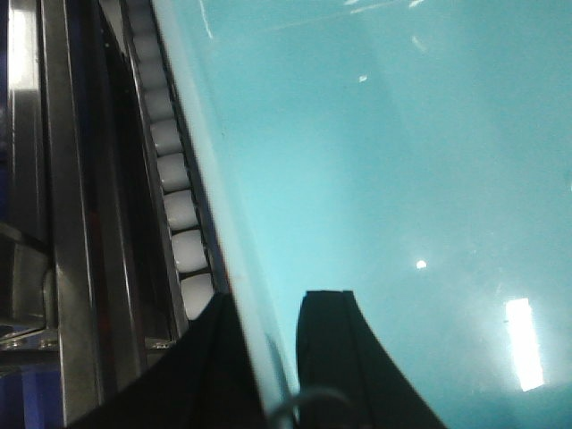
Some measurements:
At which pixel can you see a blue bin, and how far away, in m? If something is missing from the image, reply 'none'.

(385, 161), 0.20 m

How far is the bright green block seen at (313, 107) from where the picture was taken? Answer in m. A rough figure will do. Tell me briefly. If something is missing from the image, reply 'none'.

none

